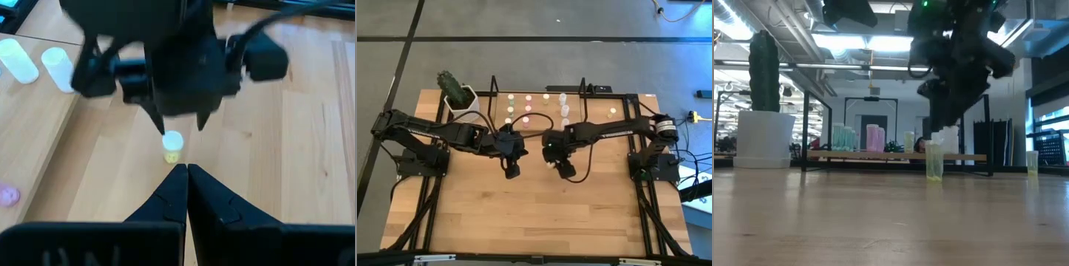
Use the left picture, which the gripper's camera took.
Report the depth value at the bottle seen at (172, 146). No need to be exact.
30cm
